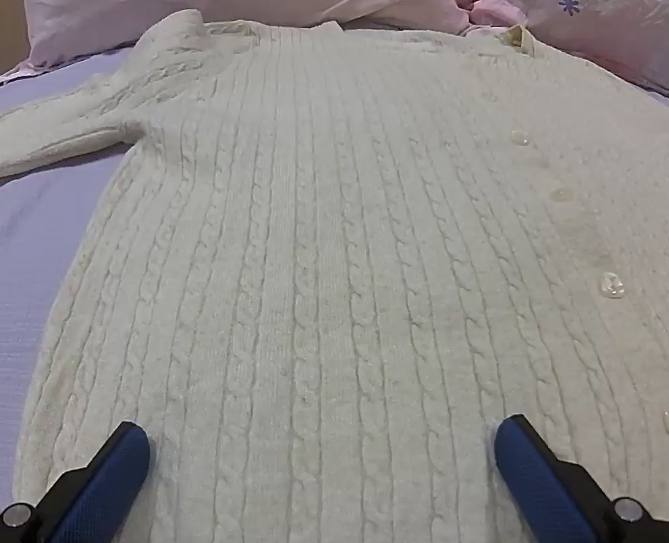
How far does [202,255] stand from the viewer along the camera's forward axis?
0.146m

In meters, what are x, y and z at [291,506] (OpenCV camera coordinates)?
(-0.010, 0.055, 0.087)

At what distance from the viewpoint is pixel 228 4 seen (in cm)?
33.7

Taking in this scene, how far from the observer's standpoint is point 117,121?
8.42 inches

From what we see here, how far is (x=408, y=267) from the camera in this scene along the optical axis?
0.142 metres

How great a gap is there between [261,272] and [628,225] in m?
0.173

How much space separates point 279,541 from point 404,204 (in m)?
0.130

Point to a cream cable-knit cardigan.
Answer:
(325, 246)

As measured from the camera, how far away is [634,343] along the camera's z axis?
11.9cm

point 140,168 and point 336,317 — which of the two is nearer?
point 336,317

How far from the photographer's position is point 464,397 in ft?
0.355

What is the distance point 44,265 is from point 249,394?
0.392 ft

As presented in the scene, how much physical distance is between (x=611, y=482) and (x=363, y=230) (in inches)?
4.72

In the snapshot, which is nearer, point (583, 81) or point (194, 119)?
point (194, 119)

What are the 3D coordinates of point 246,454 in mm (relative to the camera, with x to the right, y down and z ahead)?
(-22, 46, 97)

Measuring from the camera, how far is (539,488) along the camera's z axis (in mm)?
76

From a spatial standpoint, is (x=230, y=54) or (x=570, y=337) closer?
(x=570, y=337)

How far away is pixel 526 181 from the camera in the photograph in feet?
0.599
